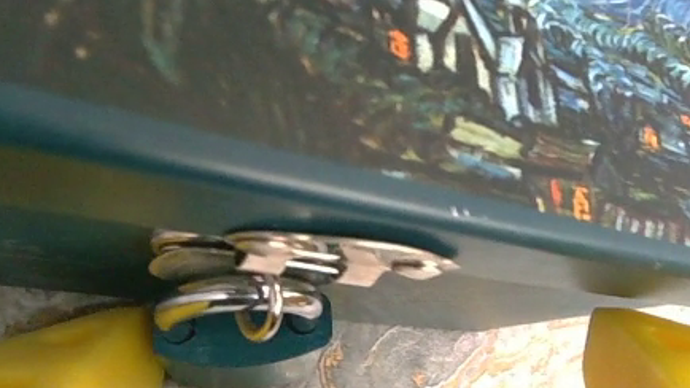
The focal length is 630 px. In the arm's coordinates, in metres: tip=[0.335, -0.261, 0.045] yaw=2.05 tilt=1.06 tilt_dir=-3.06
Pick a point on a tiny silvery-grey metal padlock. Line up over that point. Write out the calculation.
Tiny silvery-grey metal padlock: at (237, 323)
Where the gripper would land: (372, 343)
Error right in the picture ≈ -0.021 m
Error up in the picture ≈ 0.002 m
Picture right, in the arm's axes = (cos(yaw), sin(yaw)) = (cos(2.05), sin(2.05)) = (-0.461, 0.887)
Picture up, in the arm's axes = (-sin(yaw), cos(yaw)) = (-0.887, -0.461)
Move = error right · picture right + error up · picture up = -0.021 · (-0.461, 0.887) + 0.002 · (-0.887, -0.461) = (0.008, -0.020) m
Target = tip + move = (0.335, -0.261) + (0.008, -0.020) = (0.343, -0.281) m
Distance to move = √(0.008² + (-0.020)²) = 0.022 m
Lined up to begin with (within 0.02 m)? 0.022 ≥ 0.02, so no
